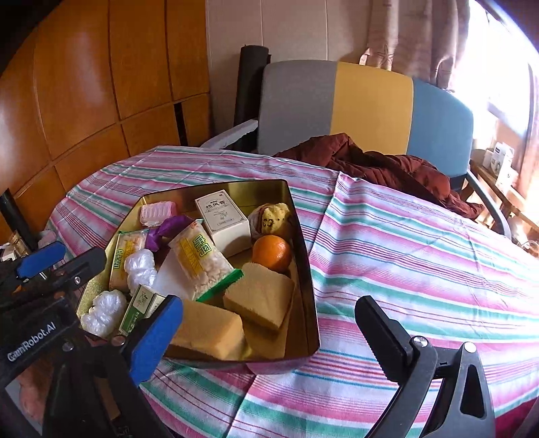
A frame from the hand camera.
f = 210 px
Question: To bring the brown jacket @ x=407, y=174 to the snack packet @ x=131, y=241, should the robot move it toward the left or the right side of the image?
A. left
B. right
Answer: A

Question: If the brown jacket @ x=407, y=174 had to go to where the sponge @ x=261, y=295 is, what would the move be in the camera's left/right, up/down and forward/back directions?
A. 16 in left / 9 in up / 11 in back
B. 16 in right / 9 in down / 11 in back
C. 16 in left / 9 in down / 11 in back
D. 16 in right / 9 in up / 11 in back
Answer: C

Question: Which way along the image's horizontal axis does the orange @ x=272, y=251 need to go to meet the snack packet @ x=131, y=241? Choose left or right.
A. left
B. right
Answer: A

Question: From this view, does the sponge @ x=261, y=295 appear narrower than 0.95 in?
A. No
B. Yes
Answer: A

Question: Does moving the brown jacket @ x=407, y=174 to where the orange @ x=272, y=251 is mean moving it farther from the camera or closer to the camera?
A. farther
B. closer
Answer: B

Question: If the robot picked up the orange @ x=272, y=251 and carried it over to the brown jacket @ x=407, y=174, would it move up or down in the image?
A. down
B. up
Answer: B

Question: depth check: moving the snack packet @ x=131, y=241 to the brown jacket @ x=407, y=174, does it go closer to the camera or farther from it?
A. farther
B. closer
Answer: A

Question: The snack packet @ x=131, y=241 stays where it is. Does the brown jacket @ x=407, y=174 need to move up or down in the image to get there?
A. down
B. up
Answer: A

